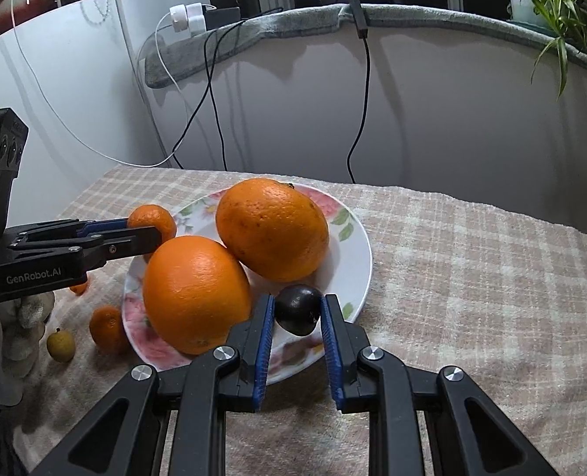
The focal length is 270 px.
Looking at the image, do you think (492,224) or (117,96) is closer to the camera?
(492,224)

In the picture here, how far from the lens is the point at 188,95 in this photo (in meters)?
0.45

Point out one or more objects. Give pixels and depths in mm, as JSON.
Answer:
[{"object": "dark plum", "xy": [298, 310], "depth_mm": 116}]

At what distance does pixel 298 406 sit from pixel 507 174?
15.94 inches

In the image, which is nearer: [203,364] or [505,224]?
[203,364]

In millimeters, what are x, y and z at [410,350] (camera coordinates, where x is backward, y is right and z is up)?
(-142, 70, -68)

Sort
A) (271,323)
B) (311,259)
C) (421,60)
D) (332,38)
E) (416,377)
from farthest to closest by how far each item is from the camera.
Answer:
(332,38)
(421,60)
(311,259)
(271,323)
(416,377)

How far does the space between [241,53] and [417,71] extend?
0.880 ft

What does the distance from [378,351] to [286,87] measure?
15.69 inches

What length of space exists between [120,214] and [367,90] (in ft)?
1.20

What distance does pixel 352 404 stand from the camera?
66mm

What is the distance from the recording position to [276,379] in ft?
0.37

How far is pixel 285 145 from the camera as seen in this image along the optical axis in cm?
44.8

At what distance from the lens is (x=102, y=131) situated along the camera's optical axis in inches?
16.67

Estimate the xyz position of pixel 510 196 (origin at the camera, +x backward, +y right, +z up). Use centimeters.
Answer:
(-31.7, 34.0, 6.4)

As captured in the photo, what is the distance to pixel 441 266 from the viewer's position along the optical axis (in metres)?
0.18

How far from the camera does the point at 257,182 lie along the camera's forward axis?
0.16m

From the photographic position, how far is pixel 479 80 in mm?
237
